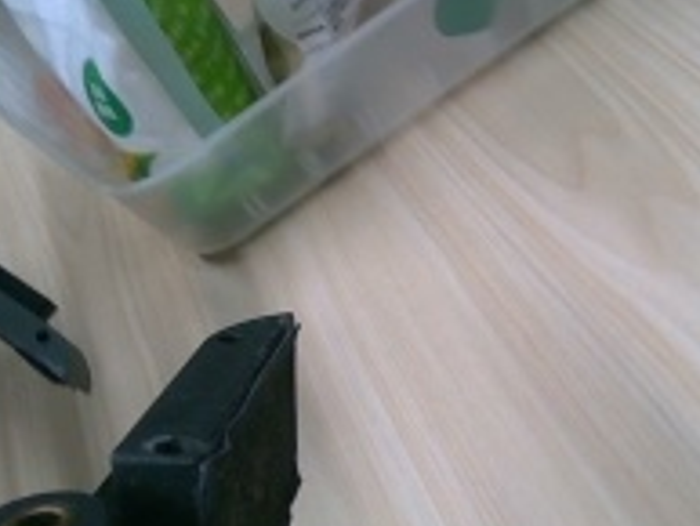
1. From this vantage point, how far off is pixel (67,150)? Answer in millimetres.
About 267 millimetres
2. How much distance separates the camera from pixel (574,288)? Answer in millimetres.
About 227 millimetres
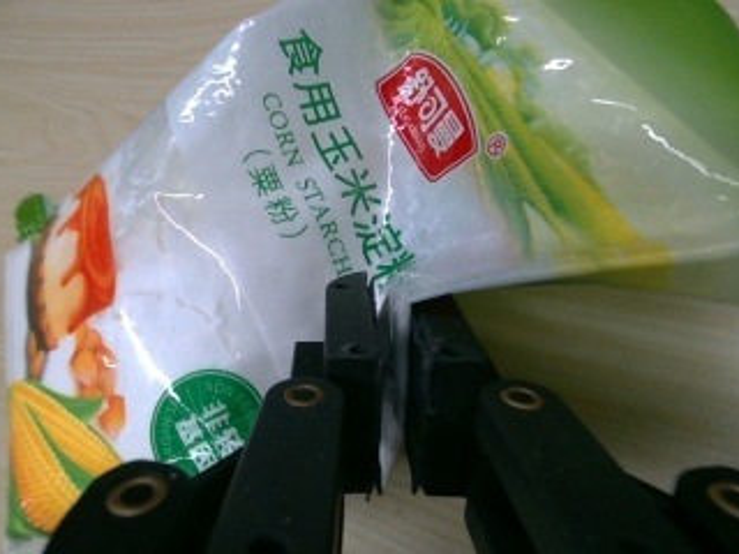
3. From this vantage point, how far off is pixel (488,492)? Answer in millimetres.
About 69 millimetres
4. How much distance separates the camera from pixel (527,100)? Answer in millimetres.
About 104 millimetres
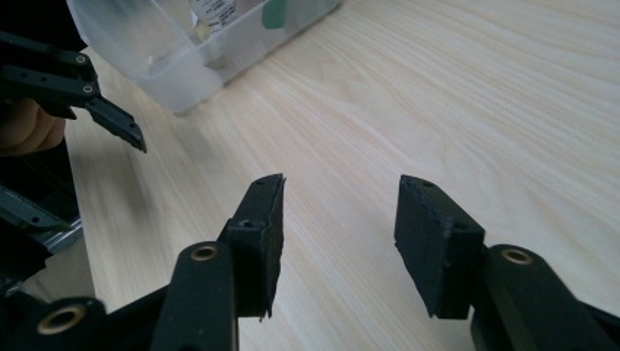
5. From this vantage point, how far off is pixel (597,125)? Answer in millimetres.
About 187 millimetres
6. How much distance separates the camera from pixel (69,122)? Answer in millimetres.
About 363 millimetres
